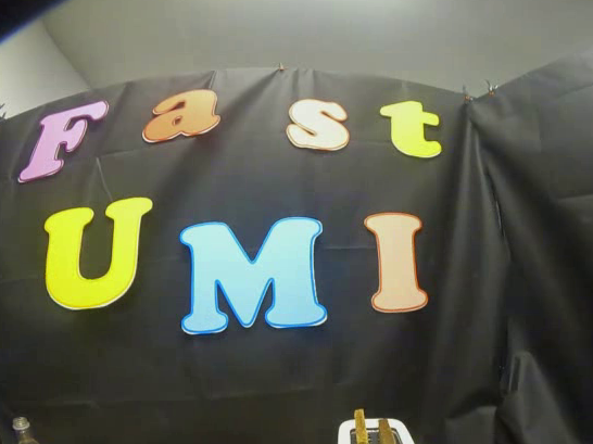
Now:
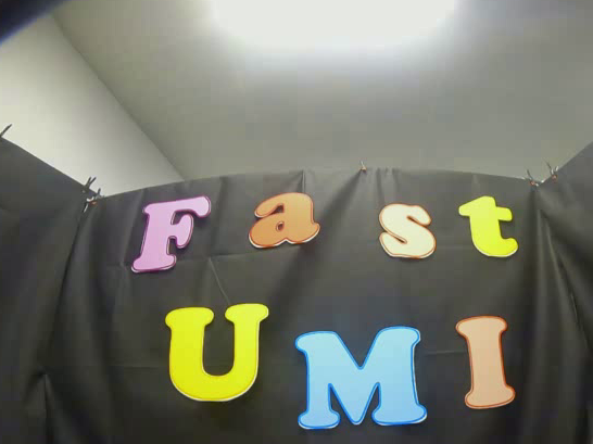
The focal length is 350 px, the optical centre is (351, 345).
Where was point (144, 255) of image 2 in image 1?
[32, 164]
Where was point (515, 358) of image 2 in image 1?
[430, 262]
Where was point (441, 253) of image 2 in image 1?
[354, 148]
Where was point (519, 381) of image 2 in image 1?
[434, 286]
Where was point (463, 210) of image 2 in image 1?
[385, 110]
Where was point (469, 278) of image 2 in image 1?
[384, 175]
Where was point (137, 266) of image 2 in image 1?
[23, 176]
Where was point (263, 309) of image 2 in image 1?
[147, 203]
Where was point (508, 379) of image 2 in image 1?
[421, 282]
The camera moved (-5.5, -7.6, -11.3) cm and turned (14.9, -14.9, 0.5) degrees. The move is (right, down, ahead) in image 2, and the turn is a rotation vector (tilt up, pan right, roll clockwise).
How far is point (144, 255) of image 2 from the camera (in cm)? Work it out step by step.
Match in image 1: (32, 164)
Lens distortion: too large to triangulate
Depth ~ 106.9 cm
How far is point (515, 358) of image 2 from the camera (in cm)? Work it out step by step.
Match in image 1: (430, 262)
Lens distortion: too large to triangulate
Depth ~ 103.3 cm
